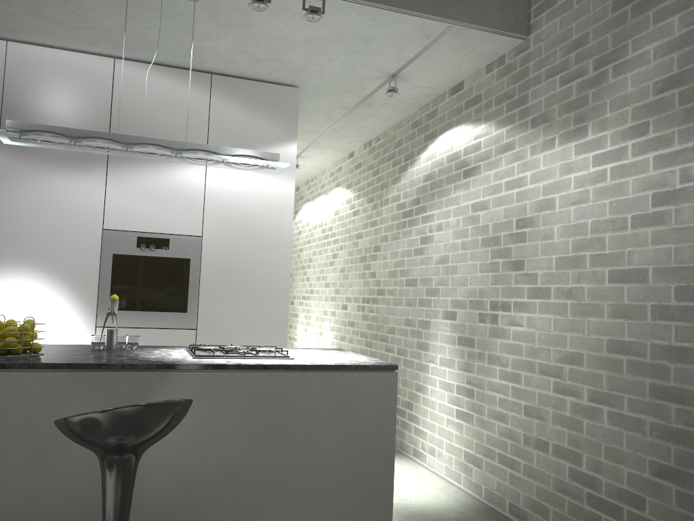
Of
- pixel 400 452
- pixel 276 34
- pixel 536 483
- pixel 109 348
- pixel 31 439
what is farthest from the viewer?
pixel 400 452

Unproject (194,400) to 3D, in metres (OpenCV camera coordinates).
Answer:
(-0.67, 0.62, 2.64)

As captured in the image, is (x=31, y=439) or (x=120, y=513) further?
(x=31, y=439)

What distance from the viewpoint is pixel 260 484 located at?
107 inches

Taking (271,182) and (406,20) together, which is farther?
(271,182)

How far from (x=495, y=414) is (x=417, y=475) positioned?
98 centimetres

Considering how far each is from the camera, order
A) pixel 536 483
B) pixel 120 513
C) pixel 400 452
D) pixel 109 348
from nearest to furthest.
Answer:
pixel 120 513, pixel 109 348, pixel 536 483, pixel 400 452

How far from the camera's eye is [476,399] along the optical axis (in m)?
4.12

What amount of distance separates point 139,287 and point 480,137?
269 cm

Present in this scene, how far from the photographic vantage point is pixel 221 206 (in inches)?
181

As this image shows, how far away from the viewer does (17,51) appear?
4194 mm

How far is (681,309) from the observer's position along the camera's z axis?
2.62 metres

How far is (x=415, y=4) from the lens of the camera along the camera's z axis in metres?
3.55

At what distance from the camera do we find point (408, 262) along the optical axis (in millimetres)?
5300

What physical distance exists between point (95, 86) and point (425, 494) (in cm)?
370

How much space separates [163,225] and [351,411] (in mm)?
2317

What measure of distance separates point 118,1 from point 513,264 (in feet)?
9.47

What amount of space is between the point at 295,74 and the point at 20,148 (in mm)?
2031

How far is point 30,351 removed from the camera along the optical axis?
272cm

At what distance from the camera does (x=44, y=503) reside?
243cm

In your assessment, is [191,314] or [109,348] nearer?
[109,348]

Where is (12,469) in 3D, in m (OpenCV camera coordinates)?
(-1.34, 0.83, 2.40)

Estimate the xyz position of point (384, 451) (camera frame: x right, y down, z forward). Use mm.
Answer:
(183, 930, 2929)
